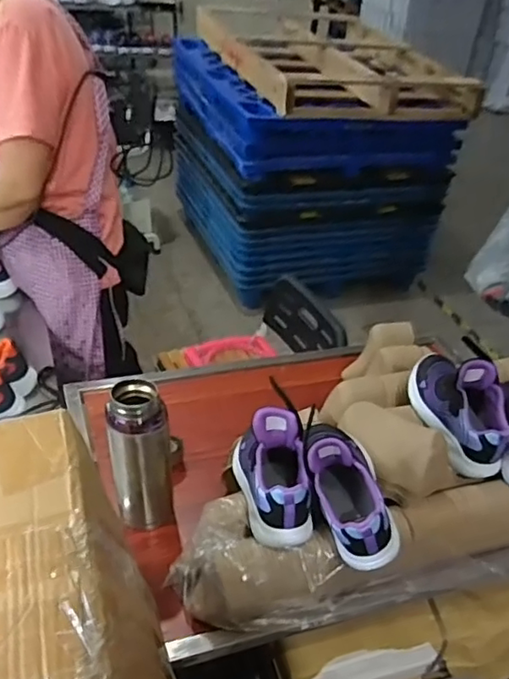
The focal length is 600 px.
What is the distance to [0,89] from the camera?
3.854 feet

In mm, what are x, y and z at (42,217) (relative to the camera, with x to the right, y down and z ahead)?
(-407, -214, 1253)

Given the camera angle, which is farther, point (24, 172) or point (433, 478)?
point (24, 172)

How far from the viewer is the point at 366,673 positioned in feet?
2.531

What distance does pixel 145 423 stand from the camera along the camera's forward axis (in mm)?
756

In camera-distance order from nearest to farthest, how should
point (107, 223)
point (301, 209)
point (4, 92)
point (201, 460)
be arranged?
1. point (201, 460)
2. point (4, 92)
3. point (107, 223)
4. point (301, 209)

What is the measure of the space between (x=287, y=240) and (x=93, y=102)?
156.8 centimetres

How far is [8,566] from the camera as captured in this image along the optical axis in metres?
0.455

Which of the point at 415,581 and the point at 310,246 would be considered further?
the point at 310,246

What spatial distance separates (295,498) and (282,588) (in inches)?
4.56

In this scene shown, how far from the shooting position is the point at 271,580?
0.656 meters

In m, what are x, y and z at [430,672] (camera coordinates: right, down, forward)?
(0.285, 0.536, 0.860)

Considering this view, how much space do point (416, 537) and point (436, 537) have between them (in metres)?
0.027

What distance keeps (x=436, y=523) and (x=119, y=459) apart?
0.424m

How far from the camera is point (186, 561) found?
0.737 meters

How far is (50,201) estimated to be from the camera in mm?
1260

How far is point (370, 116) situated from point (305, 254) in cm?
58.7

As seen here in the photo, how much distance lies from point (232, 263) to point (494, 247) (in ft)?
4.271

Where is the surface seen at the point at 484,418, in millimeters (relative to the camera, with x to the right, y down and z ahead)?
(336, 120, 860)

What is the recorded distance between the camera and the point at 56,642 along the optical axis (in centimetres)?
40.3

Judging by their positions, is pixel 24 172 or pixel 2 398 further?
pixel 24 172

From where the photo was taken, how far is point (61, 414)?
1.933 ft

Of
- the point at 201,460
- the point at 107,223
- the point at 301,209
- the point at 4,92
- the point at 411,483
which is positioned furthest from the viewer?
the point at 301,209
